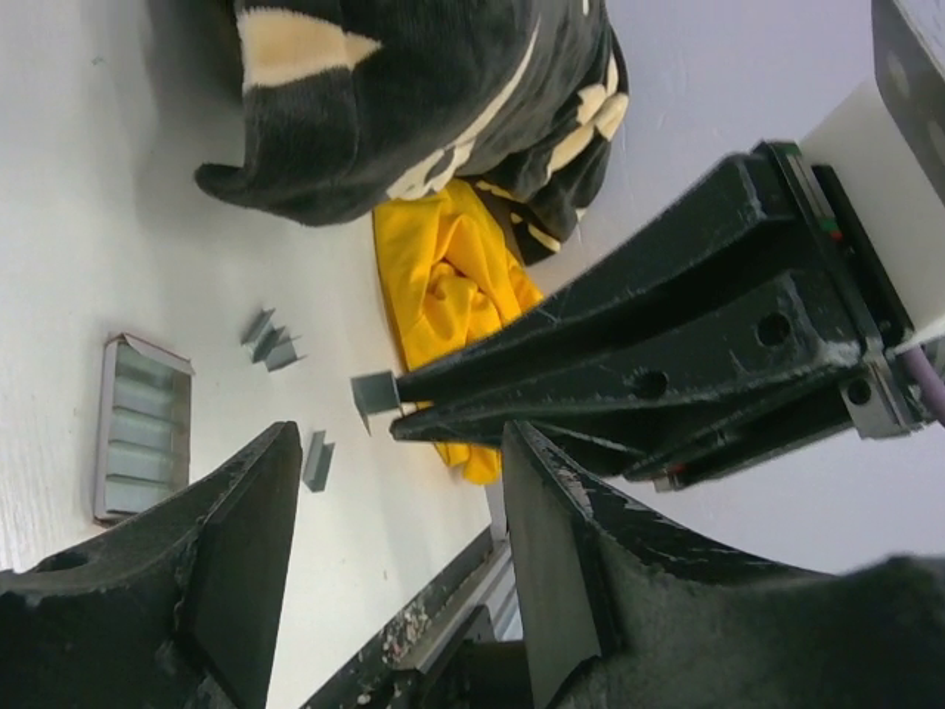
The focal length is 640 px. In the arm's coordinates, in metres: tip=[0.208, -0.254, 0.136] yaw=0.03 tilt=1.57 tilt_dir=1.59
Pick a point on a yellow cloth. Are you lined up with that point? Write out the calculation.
Yellow cloth: pixel (456, 287)
Where the gripper would land if lowered vertically: (1, 530)
Offset right in the image ≈ 0.267 m
Offset up in the image ≈ 0.320 m
Image right, in the arm's axes = (cos(yaw), sin(yaw)) = (cos(0.03), sin(0.03)) = (1.000, 0.030)
Image up, in the arm's axes = (-sin(yaw), cos(yaw)) = (-0.030, 1.000)
Move = offset right · image right + offset up · image up = 0.267 · (1.000, 0.030) + 0.320 · (-0.030, 1.000) = (0.257, 0.328) m
New position = tip + move = (0.208, -0.254) + (0.257, 0.328) = (0.465, 0.074) m
Distance to move = √(0.257² + 0.328²) = 0.417 m
Lined up (within 0.02 m)? 0.417 ≥ 0.02, so no
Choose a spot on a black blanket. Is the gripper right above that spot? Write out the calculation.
Black blanket: pixel (409, 95)
Where the gripper would land if lowered vertically: (1, 530)
Offset right in the image ≈ 0.014 m
Offset up in the image ≈ 0.178 m
Image right, in the arm's axes = (cos(yaw), sin(yaw)) = (cos(0.03), sin(0.03)) = (1.000, 0.030)
Image up, in the arm's axes = (-sin(yaw), cos(yaw)) = (-0.030, 1.000)
Move = offset right · image right + offset up · image up = 0.014 · (1.000, 0.030) + 0.178 · (-0.030, 1.000) = (0.009, 0.178) m
New position = tip + move = (0.208, -0.254) + (0.009, 0.178) = (0.217, -0.076) m
Distance to move = √(0.009² + 0.178²) = 0.178 m
Lined up (within 0.02 m)? 0.178 ≥ 0.02, so no
